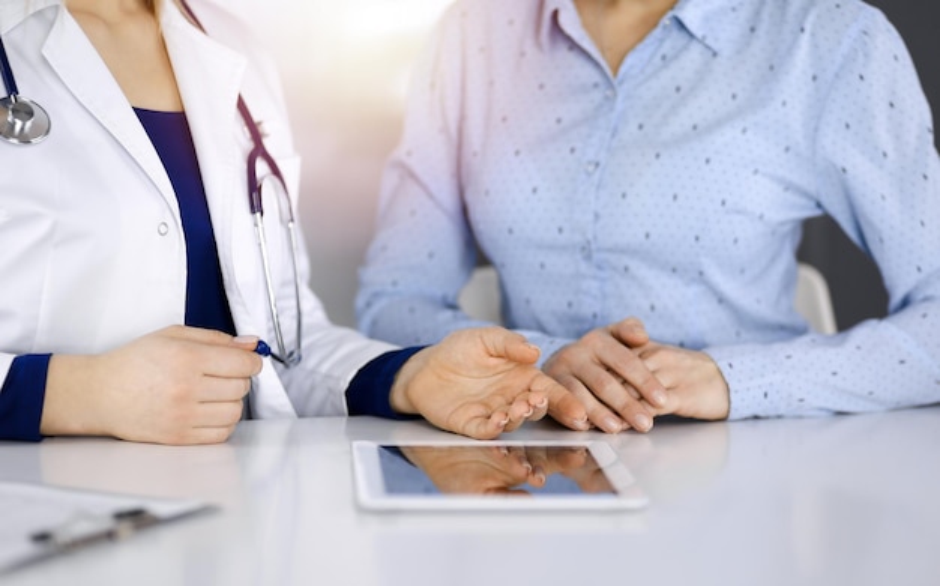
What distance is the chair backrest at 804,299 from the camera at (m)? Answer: The chair backrest at 804,299 sits about 2.27 meters away.
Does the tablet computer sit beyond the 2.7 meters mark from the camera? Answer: no
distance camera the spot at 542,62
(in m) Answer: About 2.06 meters.
